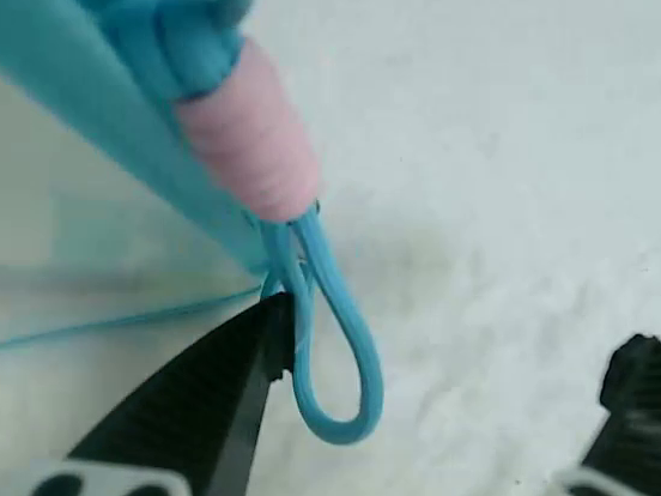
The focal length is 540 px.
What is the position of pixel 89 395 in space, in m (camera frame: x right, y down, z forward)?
(-0.088, 0.054, 0.199)

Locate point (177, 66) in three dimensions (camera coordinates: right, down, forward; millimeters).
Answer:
(-22, -26, 76)

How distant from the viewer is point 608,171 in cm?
21.0

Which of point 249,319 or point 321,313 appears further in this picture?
point 321,313

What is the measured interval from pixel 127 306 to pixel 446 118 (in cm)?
14.8

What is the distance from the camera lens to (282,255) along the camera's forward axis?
13.0 cm

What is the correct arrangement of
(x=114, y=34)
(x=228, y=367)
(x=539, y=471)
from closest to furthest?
(x=114, y=34) → (x=228, y=367) → (x=539, y=471)

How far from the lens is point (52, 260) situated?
0.217m

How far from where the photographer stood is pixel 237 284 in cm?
20.8

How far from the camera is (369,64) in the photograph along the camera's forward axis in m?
0.235

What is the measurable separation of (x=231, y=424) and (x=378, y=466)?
10.6 centimetres

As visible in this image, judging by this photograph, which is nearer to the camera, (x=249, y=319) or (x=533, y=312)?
(x=249, y=319)

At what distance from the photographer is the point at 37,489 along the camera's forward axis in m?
0.073

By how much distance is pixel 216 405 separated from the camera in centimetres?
9.6

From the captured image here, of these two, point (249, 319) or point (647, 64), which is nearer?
point (249, 319)

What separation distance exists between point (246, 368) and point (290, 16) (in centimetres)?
19.1

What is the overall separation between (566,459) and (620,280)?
6.6cm

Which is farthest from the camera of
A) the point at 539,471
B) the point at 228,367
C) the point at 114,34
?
the point at 539,471

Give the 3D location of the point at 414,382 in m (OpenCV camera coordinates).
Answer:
(0.030, 0.047, 0.191)

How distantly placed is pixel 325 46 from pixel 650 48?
138mm

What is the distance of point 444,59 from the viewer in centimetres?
23.3

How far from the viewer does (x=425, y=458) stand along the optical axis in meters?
0.183

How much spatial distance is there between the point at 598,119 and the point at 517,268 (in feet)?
0.239
